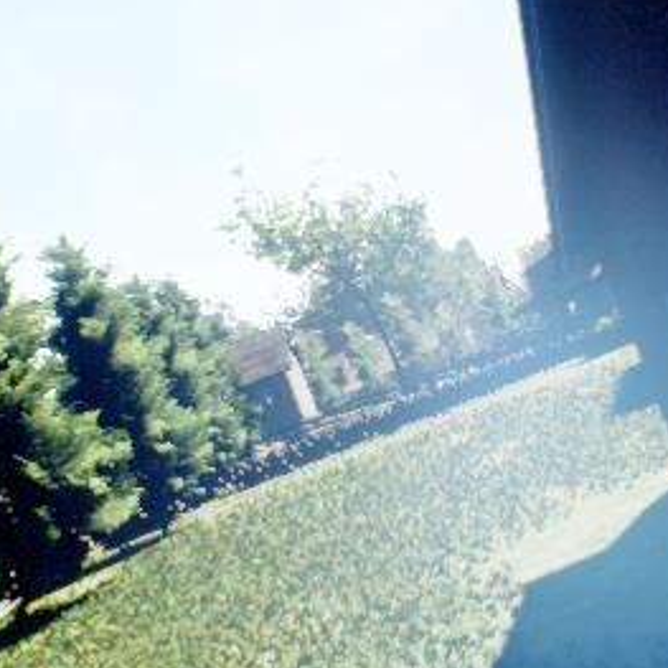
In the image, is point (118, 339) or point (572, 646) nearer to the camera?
point (572, 646)

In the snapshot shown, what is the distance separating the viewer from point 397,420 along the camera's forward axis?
36.4 m

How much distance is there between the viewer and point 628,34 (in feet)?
24.0

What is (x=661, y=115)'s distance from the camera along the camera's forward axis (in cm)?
727

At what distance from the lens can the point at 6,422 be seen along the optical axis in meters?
23.9

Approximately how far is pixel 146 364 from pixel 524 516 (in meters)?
25.9

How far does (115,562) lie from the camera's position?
3040 cm

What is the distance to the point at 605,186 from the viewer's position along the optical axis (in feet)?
31.9

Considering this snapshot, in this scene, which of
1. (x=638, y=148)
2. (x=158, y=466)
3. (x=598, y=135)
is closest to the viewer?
(x=638, y=148)

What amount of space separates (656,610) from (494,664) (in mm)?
1528

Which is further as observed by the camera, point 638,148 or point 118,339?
point 118,339

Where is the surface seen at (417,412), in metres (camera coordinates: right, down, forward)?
(3.99, 3.46, 36.32)

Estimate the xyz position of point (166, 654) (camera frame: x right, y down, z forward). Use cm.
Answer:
(-237, 476, 1287)

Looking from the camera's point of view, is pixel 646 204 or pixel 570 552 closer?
pixel 646 204

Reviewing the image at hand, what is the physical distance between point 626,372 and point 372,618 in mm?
16784

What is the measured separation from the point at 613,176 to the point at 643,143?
134 cm

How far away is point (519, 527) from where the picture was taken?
1166 centimetres

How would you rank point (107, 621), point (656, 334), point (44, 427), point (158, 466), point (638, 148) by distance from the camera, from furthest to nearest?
point (158, 466) → point (44, 427) → point (107, 621) → point (656, 334) → point (638, 148)

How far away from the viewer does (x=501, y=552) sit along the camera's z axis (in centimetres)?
1077

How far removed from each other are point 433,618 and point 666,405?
171 inches

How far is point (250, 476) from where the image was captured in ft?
132

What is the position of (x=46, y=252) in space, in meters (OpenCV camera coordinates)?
(-10.86, -3.27, 34.01)

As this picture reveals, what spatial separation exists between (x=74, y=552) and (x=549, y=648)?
738 inches
